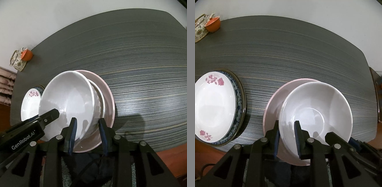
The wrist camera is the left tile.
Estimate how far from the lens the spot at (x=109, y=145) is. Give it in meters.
0.07 meters
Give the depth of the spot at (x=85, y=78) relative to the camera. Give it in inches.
5 inches
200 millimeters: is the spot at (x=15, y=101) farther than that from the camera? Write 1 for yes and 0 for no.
1
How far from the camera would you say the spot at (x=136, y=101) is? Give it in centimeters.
19 centimeters
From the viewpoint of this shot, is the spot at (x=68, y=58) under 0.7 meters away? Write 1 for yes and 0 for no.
1
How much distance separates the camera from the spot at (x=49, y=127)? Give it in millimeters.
143 millimeters
